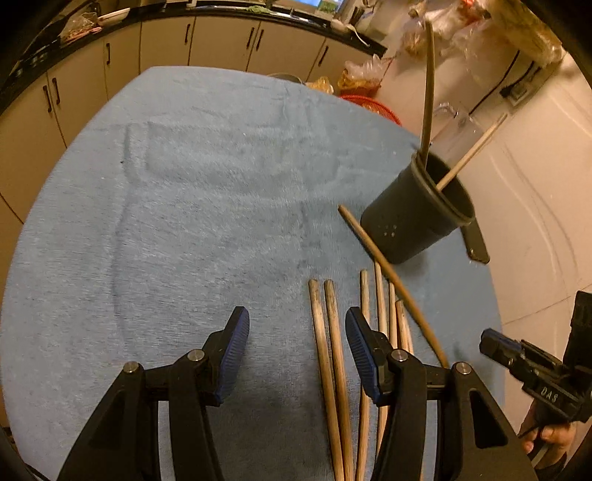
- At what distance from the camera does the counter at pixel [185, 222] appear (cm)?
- 17.0 cm
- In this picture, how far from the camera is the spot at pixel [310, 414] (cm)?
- 13.9 cm
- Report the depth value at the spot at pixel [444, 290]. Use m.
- 0.245 m
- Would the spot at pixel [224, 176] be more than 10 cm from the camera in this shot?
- Yes
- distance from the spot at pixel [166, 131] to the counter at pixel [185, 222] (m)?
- 0.135 m
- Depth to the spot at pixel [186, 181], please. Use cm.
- 18.6 cm
